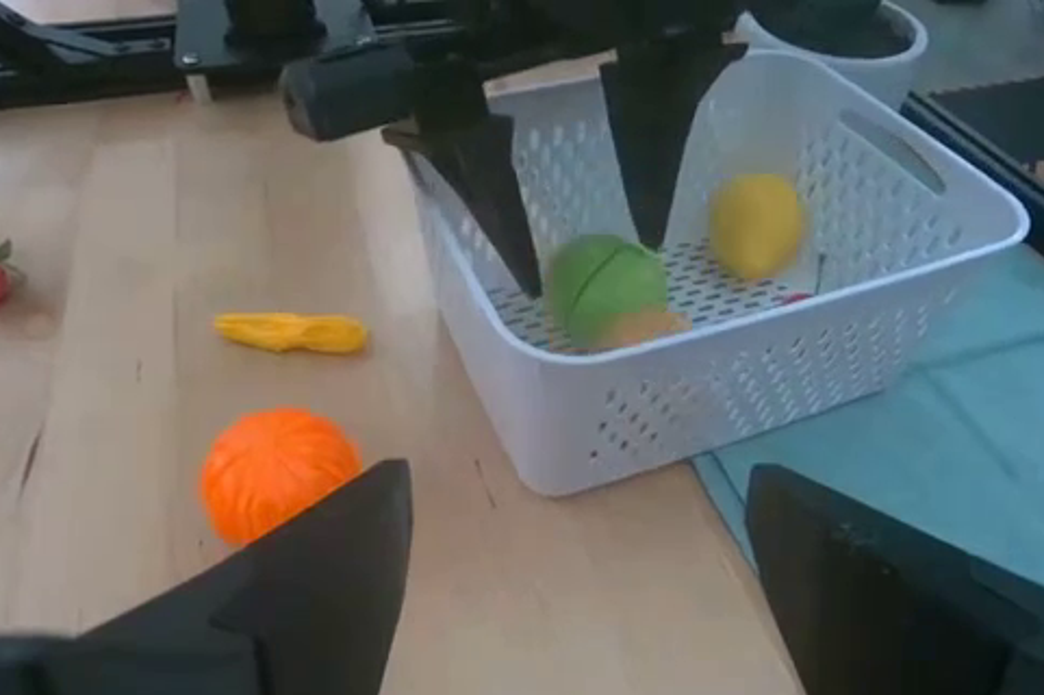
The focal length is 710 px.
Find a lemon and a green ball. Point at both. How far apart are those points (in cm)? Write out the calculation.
Lemon: pixel (758, 209), depth: about 32.5 cm
Green ball: pixel (608, 279), depth: about 28.5 cm
Offset across the image: about 8.3 cm
Depth offset = 32.5 - 28.5 = 4.0 cm
Total distance = sqrt(offset across the image^2 + depth offset^2) = sqrt(8.3^2 + 4.0^2) = 9.2 cm
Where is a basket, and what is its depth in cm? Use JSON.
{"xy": [602, 413], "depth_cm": 22.2}
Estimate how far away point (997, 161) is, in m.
0.385
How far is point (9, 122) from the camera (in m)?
0.428
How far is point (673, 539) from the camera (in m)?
0.254
